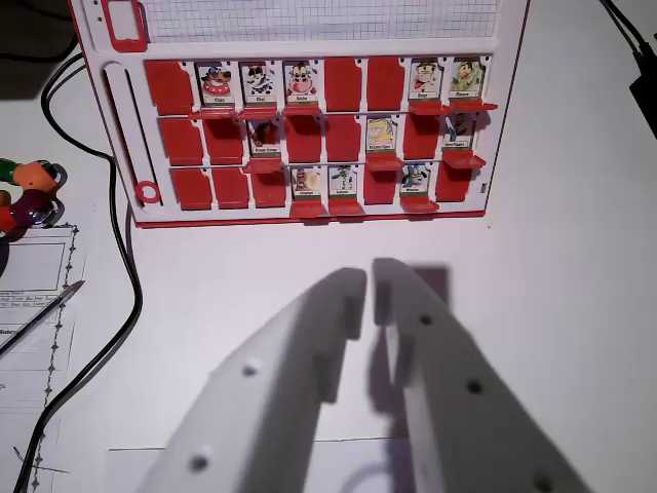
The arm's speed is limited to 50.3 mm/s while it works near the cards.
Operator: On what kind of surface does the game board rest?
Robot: The game board rests on a plain white tabletop.
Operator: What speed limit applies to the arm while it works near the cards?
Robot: The arm is limited to 50.3 mm/s near the cards.
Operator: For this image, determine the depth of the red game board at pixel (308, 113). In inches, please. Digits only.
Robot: 10.8
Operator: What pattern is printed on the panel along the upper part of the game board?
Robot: A fine grid
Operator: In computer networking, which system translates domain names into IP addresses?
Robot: The Domain Name System (DNS)
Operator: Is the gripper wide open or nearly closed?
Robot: Nearly closed
